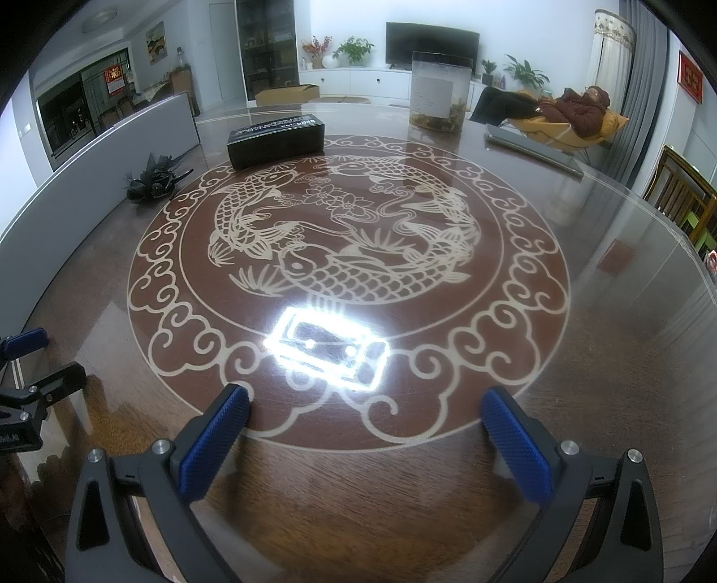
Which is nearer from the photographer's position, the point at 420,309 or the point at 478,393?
the point at 478,393

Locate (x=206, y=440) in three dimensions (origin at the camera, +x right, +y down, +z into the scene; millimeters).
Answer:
(-51, 43, 72)

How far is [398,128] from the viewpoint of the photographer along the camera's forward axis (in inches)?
12.85

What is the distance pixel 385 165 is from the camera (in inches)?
9.70

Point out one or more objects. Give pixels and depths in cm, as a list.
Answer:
- box (275, 140): 24.1 cm
- hair clip (152, 182): 21.3 cm

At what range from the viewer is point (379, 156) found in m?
0.26

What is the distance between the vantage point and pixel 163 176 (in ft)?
0.73

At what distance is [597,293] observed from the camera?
0.15m

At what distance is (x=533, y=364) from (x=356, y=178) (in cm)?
20.3

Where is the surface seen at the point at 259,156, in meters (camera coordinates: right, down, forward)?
(-0.111, -0.161, 0.249)

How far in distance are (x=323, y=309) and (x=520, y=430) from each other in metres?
0.11

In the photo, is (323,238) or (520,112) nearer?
(323,238)

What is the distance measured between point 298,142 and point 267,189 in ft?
0.25

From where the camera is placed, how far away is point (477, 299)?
0.15 metres

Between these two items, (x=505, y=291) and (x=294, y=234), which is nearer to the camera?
(x=505, y=291)

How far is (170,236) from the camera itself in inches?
7.46

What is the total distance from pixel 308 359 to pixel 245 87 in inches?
155.00

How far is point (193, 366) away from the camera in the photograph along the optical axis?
0.403 feet
